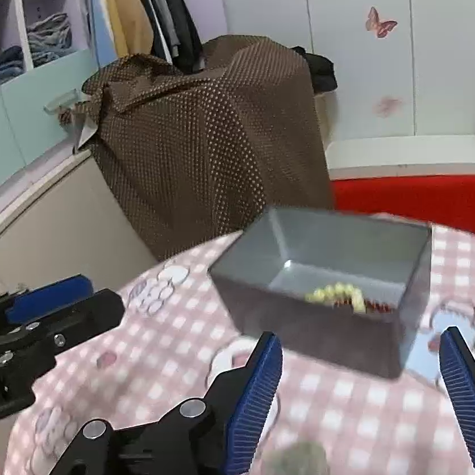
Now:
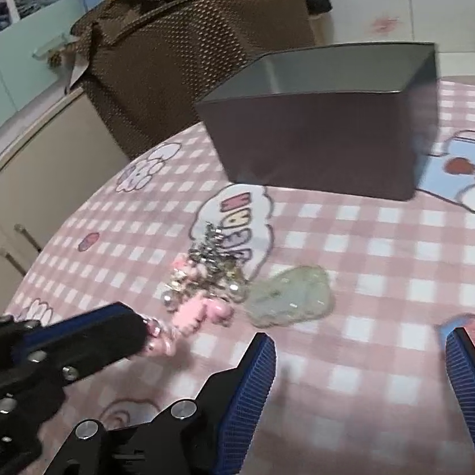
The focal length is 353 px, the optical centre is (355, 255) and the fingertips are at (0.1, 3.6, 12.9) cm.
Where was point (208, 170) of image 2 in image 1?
[217, 312]
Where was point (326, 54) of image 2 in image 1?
[333, 223]
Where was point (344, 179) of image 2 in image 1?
[341, 353]
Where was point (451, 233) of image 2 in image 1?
[427, 418]
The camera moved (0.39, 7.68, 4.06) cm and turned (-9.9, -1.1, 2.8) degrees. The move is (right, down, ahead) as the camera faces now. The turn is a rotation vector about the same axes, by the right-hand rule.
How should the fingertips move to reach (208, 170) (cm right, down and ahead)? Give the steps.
In image 1: (217, 312)
Lens distortion: too large to triangulate
Depth: about 27.1 cm
Right of the camera: about -12.3 cm
Down from the camera: about -7.2 cm
Offset = (right, down, depth) - fingertips = (-12.3, -7.2, 27.1) - (0.1, 3.6, 12.9) = (-12.4, -10.8, 14.2) cm
Between the fingers? no
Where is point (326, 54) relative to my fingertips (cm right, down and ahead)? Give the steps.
In image 1: (333, 223)
Lens distortion: too large to triangulate
Depth: about 22.4 cm
Right of the camera: about -2.1 cm
Down from the camera: about -14.5 cm
Offset = (right, down, depth) - fingertips = (-2.1, -14.5, 22.4) - (0.1, 3.6, 12.9) = (-2.2, -18.1, 9.5) cm
Between the fingers? no
